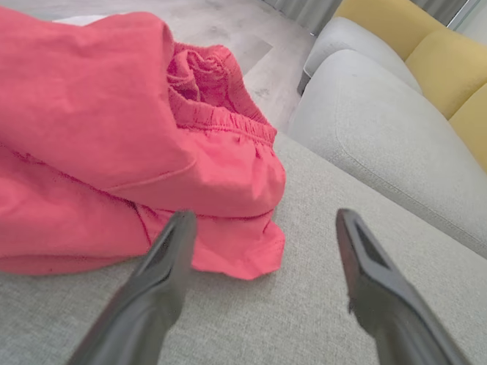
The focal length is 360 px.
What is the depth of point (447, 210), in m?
0.655
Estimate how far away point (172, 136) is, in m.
0.161
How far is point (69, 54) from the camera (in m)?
0.164
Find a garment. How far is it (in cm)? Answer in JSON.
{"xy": [36, 126], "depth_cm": 15.0}
